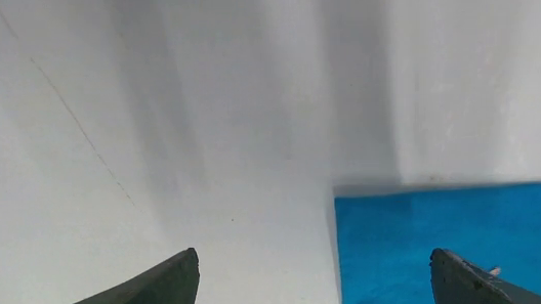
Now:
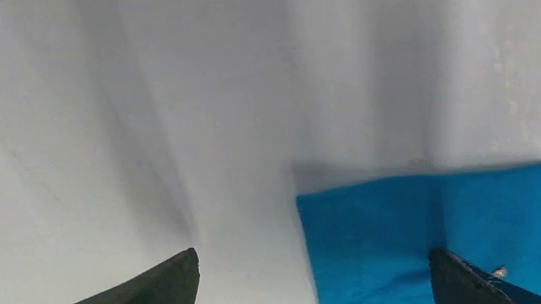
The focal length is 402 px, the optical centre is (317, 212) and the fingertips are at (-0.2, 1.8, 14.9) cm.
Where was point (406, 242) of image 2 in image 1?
[419, 244]
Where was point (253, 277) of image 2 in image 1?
[286, 273]
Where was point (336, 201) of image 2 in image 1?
[364, 206]
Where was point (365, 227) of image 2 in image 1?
[387, 230]
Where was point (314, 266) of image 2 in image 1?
[341, 264]
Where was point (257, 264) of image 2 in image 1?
[292, 261]
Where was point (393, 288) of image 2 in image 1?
[407, 284]
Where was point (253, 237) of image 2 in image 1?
[292, 237]
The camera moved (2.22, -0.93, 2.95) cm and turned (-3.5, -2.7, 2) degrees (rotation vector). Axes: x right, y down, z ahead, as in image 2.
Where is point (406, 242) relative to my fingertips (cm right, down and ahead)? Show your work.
Same point in image 1: (419, 244)
Lens distortion: small
Corrected for the turn = (419, 244) rotated by (3.5, 2.7, -2) degrees = (440, 216)
Disparity in x = 440 - 406 = 34 px
Pixels from centre = 440 - 317 = 123 px
Depth = (focal length * move right - pixels from centre * move ahead) / disparity = (402 * 2.22 - 123 * 2.95) / 34 = (892.44 - 362.85) / 34 = 529.59 / 34 = 15.6 cm
Right of the camera = (x - centre x) * depth / focal length = (406 - 317) * 15.6 / 402 = 3.5 cm
Down from the camera = (y - centre y) * depth / focal length = (242 - 212) * 15.6 / 402 = 1.2 cm
Offset = (right, down, depth) - fingertips = (3.5, 1.2, 15.6) - (-0.2, 1.8, 14.9) = (3.7, -0.6, 0.7) cm
Is that point where the fingertips would close? maybe
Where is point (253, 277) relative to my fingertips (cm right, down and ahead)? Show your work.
Same point in image 1: (286, 273)
Lens distortion: small
Corrected for the turn = (286, 273) rotated by (3.5, 2.7, -2) degrees = (307, 249)
Disparity in x = 307 - 253 = 54 px
Pixels from centre = 307 - 317 = -10 px
Depth = (focal length * move right - pixels from centre * move ahead) / disparity = (402 * 2.22 - (-10) * 2.95) / 54 = (892.44 - (-29.5)) / 54 = 921.94 / 54 = 17.1 cm
Right of the camera = (x - centre x) * depth / focal length = (253 - 317) * 17.1 / 402 = -2.7 cm
Down from the camera = (y - centre y) * depth / focal length = (277 - 212) * 17.1 / 402 = 2.8 cm
Offset = (right, down, depth) - fingertips = (-2.7, 2.8, 17.1) - (-0.2, 1.8, 14.9) = (-2.5, 1.0, 2.2) cm
Is that point where the fingertips would close? no
